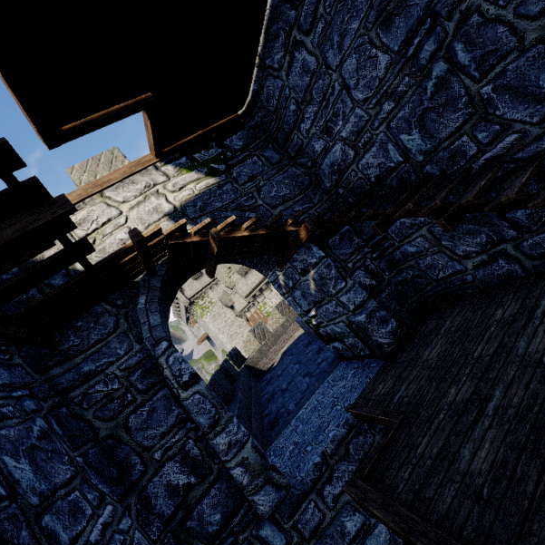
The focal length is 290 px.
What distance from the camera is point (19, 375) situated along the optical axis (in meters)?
3.73

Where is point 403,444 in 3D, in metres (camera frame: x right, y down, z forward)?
(1.56, 2.04, 3.45)

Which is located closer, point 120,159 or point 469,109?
point 469,109

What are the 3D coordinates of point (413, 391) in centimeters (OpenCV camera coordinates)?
(202, 171, 417)

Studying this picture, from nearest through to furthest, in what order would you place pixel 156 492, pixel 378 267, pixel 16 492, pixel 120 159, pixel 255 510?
pixel 16 492, pixel 156 492, pixel 255 510, pixel 378 267, pixel 120 159

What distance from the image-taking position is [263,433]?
7285 mm

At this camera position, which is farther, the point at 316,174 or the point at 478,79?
the point at 316,174

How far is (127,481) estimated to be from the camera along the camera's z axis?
3.87 m

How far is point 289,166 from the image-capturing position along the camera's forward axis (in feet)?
20.9

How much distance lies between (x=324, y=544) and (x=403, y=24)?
23.8ft

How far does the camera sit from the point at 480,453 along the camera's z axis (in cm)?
265

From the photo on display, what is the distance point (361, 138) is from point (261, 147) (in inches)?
91.5

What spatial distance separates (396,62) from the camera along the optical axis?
3934mm

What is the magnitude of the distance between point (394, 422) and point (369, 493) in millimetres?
1002

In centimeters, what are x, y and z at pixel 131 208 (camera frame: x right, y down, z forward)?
(-254, -117, 524)

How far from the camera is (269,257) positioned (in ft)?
21.8

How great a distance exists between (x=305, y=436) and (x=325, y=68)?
6519mm

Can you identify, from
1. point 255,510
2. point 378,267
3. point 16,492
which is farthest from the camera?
point 378,267

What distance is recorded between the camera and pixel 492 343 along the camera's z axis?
12.2 feet

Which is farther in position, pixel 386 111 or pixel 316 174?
pixel 316 174

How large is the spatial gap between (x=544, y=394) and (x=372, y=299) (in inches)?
120

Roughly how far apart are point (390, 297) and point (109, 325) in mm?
5083

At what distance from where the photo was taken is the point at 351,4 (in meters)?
3.90
